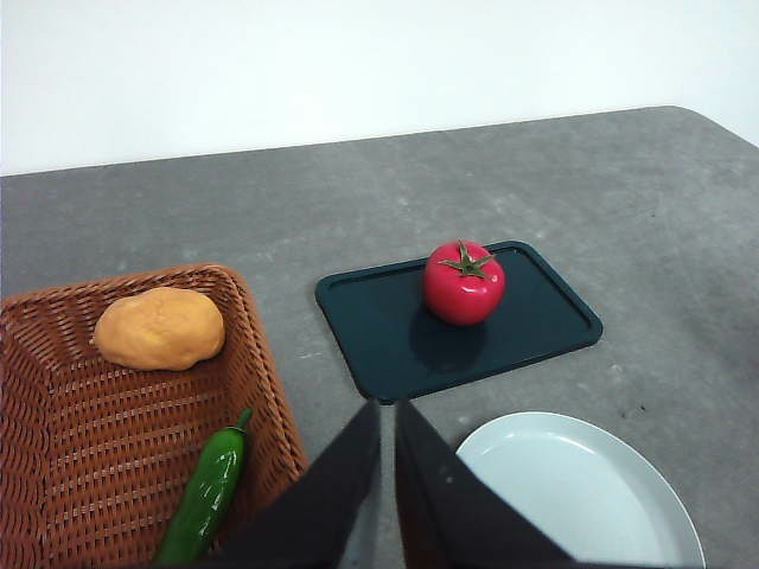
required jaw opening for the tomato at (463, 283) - 8.1 centimetres
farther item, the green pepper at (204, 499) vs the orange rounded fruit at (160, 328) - the orange rounded fruit
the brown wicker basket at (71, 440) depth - 39.5 centimetres
